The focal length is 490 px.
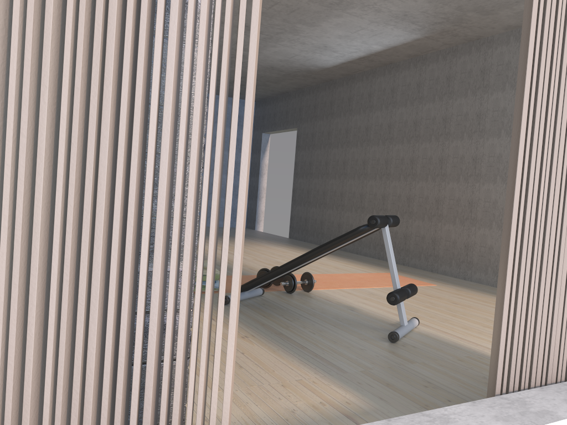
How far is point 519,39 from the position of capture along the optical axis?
5179mm

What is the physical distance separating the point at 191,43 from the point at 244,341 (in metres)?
2.04

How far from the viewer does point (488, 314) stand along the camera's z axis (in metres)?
3.94

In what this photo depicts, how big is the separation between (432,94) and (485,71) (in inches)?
31.2

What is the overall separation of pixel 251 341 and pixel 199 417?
5.58 ft

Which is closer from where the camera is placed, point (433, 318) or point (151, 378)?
point (151, 378)

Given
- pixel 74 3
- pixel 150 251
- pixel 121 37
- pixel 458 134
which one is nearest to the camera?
pixel 74 3

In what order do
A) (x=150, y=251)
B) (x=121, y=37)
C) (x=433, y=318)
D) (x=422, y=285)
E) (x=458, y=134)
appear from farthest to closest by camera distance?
(x=458, y=134) → (x=422, y=285) → (x=433, y=318) → (x=150, y=251) → (x=121, y=37)

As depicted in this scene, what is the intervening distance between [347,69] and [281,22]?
208cm

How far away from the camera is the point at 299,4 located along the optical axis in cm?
501

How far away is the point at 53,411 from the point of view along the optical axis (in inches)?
37.3

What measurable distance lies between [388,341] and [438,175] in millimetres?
3565

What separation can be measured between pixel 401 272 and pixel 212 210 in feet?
16.7

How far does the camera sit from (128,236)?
972 millimetres

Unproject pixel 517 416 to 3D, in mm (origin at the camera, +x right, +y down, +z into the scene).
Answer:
(667, 581, 1398)

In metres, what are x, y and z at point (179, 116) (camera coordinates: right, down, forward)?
(-0.32, -0.30, 1.52)

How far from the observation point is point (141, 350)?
100 centimetres

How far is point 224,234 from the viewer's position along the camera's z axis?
1.07m

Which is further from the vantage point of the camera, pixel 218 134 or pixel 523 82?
pixel 523 82

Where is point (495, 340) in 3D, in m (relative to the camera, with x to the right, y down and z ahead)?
(0.69, 0.42, 1.60)

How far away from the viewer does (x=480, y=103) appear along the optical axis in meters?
5.57

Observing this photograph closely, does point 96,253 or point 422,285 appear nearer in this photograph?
point 96,253

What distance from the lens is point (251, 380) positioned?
2187mm
